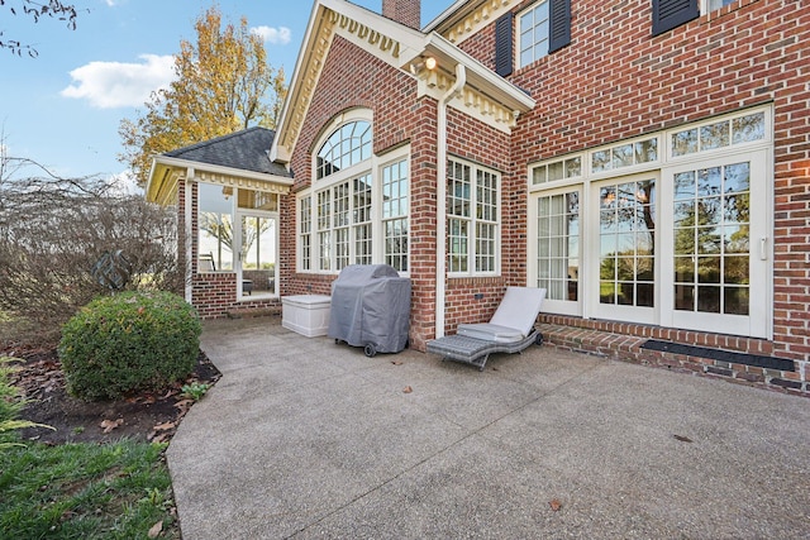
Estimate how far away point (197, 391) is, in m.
3.293
